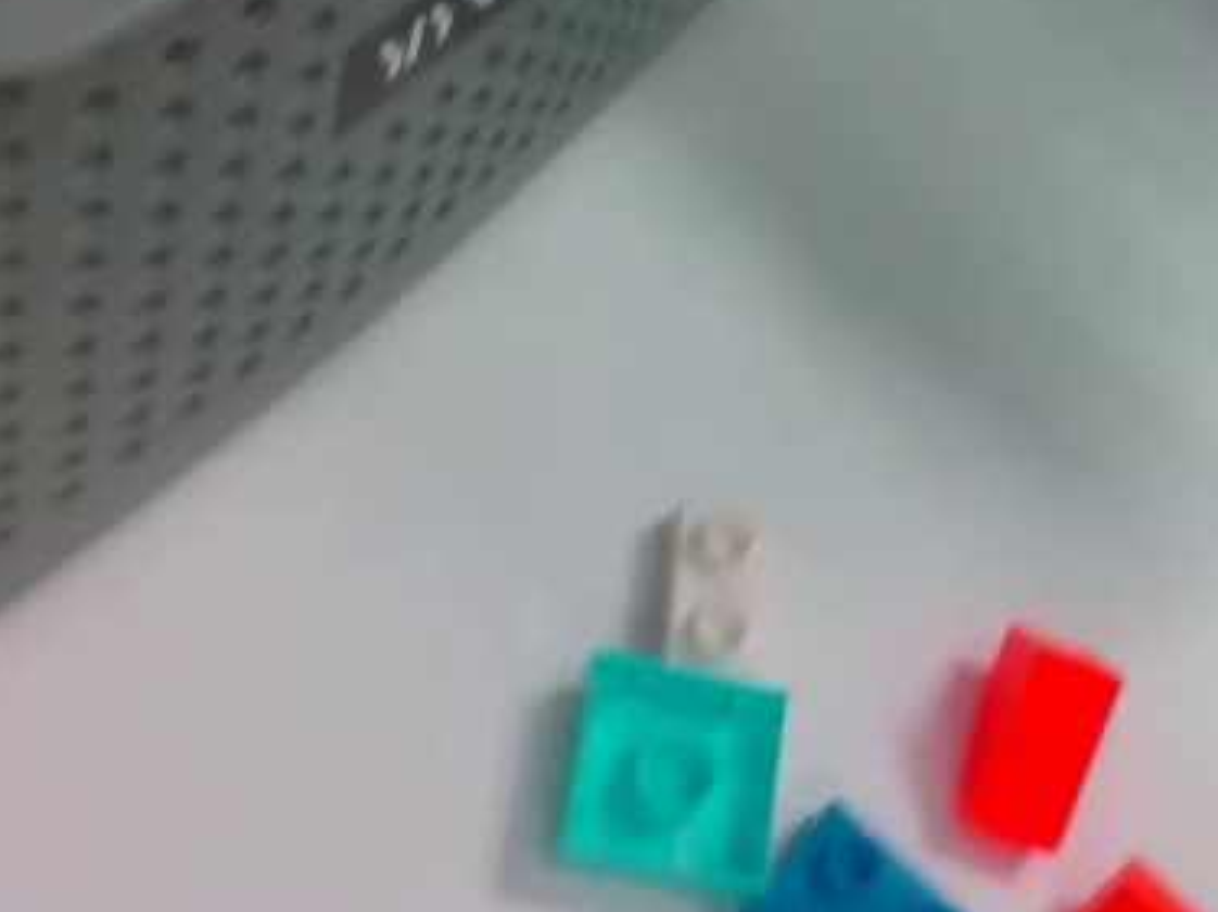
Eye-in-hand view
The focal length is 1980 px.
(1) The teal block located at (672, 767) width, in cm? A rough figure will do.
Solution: The teal block located at (672, 767): about 3 cm.
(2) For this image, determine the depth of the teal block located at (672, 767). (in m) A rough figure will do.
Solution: I'd say 0.31 m.
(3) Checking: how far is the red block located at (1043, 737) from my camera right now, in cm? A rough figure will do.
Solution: The red block located at (1043, 737) sits about 32 cm away.
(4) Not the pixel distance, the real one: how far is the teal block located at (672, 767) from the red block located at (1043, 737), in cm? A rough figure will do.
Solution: That's roughly 6 cm.
